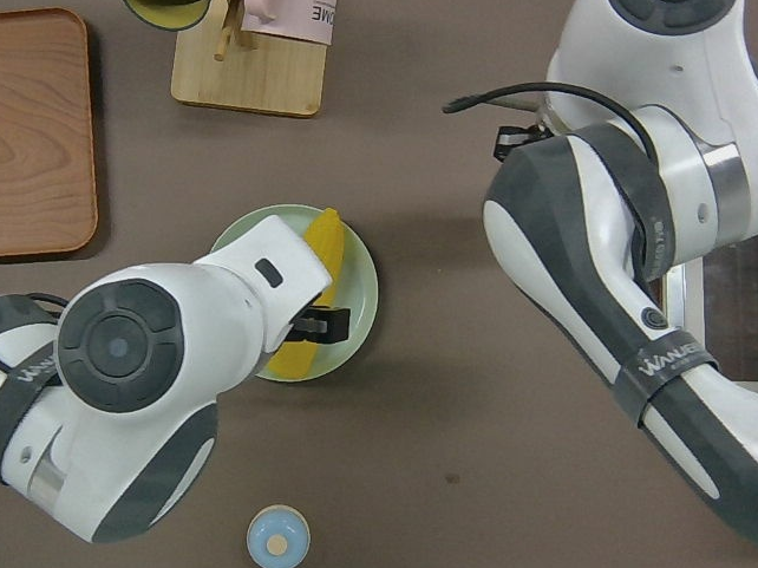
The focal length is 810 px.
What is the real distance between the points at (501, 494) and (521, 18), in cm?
51.2
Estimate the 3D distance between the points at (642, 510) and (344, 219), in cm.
43.3
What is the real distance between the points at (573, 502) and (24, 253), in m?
0.628
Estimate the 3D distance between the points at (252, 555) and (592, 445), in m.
0.368
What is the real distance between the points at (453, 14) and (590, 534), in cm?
57.1
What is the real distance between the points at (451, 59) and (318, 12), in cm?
23.6
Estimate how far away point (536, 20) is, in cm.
88.3
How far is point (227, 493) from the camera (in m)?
0.838
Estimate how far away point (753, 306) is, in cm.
85.0
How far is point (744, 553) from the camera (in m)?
0.832
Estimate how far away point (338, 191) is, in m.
0.861
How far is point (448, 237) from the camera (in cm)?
85.6
